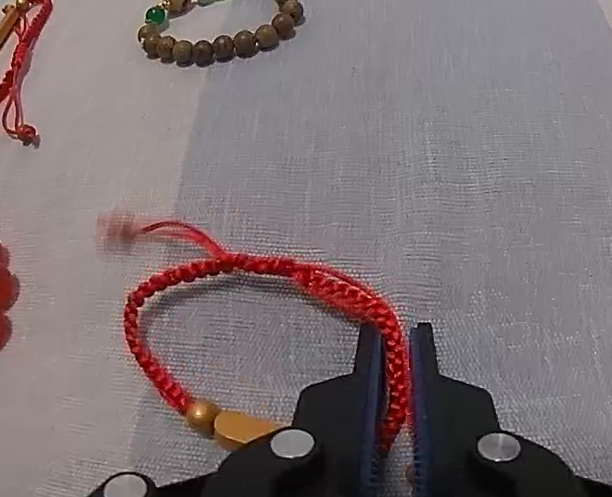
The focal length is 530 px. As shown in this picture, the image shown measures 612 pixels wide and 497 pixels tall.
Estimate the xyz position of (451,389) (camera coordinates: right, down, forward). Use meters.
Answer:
(0.027, 0.027, 0.095)

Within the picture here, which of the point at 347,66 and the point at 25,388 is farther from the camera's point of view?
the point at 347,66

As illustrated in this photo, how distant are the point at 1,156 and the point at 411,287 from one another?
0.159 metres

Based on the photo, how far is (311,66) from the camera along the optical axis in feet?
0.565

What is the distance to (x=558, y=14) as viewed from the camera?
170 millimetres

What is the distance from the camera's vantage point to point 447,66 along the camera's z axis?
163 millimetres

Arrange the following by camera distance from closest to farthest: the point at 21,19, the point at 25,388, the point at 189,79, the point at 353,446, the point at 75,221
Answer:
the point at 353,446 < the point at 25,388 < the point at 75,221 < the point at 189,79 < the point at 21,19

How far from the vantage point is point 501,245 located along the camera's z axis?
128 mm

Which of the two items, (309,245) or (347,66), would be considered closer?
(309,245)

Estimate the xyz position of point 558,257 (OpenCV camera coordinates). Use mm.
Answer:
(63, 3, 124)

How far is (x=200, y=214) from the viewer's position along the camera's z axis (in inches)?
5.84

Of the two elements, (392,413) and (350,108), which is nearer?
(392,413)

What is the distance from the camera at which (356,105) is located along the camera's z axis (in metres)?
0.160

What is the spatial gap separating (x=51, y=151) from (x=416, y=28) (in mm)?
138

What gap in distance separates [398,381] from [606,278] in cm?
6.0

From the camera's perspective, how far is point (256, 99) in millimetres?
168

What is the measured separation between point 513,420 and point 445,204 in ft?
0.194

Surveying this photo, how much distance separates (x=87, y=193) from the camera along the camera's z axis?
0.527 ft

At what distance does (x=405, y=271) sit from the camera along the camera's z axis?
129 mm

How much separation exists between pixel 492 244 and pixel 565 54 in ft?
0.271

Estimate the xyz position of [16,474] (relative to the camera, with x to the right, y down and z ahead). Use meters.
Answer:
(-0.080, 0.061, 0.119)

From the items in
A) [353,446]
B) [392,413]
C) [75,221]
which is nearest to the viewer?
[353,446]
